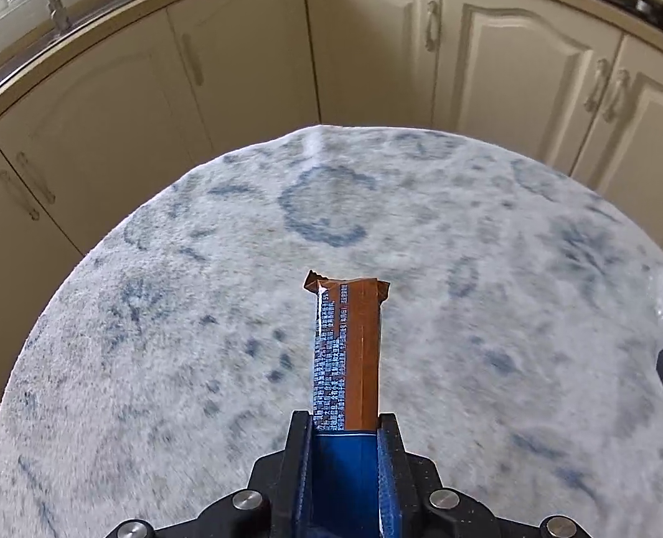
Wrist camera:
What's the distance to pixel (569, 395) from the camera position in millimetres? Return JSON.
Answer:
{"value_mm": 151}
Please tell me the depth of pixel (597, 126) as seen from the camera. [millimetres] Return JSON.
Answer:
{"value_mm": 680}
distance camera pixel (431, 277)
[millimetres] Return JSON.
Answer:
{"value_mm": 196}
